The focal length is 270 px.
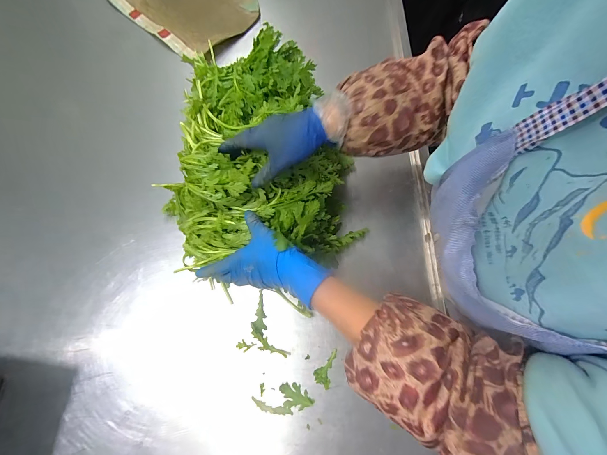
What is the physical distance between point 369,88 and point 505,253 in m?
0.219

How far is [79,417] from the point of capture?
1.396ft

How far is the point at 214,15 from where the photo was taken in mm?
630

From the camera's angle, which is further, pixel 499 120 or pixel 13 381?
pixel 13 381

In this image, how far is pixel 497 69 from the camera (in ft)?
0.779

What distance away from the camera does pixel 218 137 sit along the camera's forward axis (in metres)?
0.440

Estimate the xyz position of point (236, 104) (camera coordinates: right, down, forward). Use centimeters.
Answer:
(-10.9, -19.9, 44.0)

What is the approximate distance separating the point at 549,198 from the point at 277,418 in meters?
0.443

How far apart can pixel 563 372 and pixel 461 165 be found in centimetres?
18.9

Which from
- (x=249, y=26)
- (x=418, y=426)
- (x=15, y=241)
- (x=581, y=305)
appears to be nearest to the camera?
(x=581, y=305)

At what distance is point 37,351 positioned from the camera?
17.65 inches

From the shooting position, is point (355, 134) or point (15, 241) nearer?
point (355, 134)

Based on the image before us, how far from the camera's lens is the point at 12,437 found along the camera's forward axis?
0.419m

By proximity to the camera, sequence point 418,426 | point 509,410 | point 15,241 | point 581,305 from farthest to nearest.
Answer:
point 15,241, point 418,426, point 509,410, point 581,305

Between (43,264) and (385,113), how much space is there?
25.24 inches

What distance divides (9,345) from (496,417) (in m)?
0.684

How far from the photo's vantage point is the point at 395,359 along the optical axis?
237 millimetres

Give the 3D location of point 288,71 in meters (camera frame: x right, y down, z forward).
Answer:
(-0.023, -0.237, 0.412)

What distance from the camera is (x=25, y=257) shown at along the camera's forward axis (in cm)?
50.7

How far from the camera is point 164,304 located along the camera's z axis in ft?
1.571

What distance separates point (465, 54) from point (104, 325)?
2.162 feet

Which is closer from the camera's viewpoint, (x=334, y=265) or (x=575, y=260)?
(x=575, y=260)

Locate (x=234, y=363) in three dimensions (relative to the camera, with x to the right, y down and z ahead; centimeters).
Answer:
(-11.2, 22.1, 44.1)
